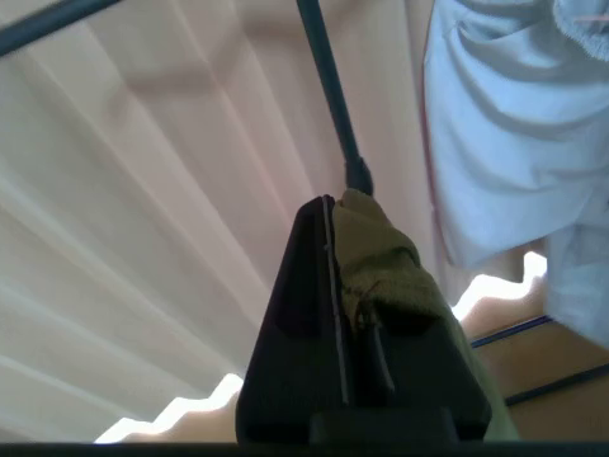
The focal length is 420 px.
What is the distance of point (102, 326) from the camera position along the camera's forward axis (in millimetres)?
913

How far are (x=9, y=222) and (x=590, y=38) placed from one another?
32.67 inches

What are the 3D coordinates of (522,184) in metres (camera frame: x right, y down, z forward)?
(0.348, -0.071, 0.668)

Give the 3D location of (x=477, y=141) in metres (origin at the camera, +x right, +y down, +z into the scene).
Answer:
(0.270, -0.136, 0.651)

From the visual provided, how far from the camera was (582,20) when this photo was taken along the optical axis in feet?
1.507

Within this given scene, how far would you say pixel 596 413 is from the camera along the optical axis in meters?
0.964

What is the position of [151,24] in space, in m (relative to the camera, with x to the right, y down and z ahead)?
(-0.194, -0.259, 0.528)

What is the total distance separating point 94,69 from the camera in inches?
20.71

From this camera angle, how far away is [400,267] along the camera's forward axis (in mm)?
101

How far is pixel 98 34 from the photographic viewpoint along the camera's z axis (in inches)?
19.47

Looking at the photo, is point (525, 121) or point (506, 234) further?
point (506, 234)

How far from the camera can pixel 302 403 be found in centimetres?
7.6

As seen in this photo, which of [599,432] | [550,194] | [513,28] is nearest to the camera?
[513,28]

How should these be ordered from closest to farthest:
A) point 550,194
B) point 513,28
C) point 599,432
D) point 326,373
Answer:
point 326,373, point 513,28, point 550,194, point 599,432

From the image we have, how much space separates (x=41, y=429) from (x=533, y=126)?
141.0cm

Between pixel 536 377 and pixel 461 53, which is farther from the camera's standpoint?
pixel 536 377

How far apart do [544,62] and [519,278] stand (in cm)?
81.2

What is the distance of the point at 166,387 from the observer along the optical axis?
46.99 inches

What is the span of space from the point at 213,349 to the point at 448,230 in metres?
0.676

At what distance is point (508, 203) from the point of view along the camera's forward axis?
0.699 metres

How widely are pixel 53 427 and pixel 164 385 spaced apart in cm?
34.0

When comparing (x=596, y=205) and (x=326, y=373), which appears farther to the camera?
(x=596, y=205)

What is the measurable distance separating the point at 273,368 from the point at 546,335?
1.228 m
